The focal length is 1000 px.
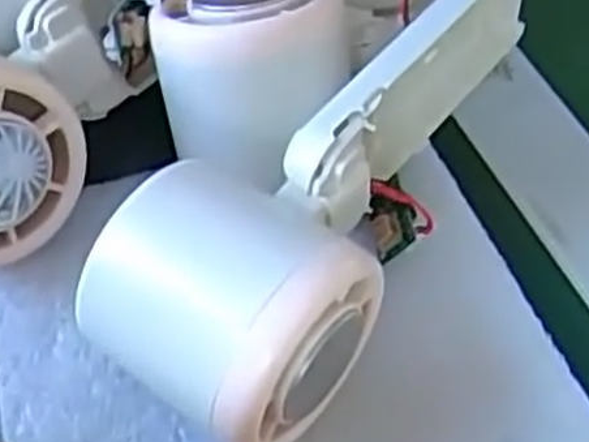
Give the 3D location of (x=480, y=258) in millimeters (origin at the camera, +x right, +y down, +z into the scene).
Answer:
(54, 11, 294)

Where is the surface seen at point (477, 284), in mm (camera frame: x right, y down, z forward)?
(52, 18, 287)

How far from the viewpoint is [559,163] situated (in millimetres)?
343

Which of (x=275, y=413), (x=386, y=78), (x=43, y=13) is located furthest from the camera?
(x=43, y=13)

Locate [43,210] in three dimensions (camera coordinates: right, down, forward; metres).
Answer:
(-0.069, -0.003, 0.278)

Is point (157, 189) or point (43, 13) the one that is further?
point (43, 13)

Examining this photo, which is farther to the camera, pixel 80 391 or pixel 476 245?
pixel 476 245

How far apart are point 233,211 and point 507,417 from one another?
9.0 centimetres

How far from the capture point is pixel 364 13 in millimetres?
322

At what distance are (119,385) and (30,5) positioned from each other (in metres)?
0.11

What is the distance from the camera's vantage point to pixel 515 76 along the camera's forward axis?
0.37 meters

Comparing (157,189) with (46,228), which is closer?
(157,189)

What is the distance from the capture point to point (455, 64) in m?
0.30

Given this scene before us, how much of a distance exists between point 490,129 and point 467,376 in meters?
0.11

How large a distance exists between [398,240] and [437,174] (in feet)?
0.10

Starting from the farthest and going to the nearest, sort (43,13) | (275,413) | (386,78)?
(43,13)
(386,78)
(275,413)

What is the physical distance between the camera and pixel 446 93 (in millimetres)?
299

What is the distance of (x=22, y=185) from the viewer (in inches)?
11.87

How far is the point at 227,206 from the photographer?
0.24 meters

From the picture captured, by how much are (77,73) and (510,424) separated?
0.504ft

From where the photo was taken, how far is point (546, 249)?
320 millimetres

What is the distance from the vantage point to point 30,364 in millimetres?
264

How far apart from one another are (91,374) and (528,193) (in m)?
0.15
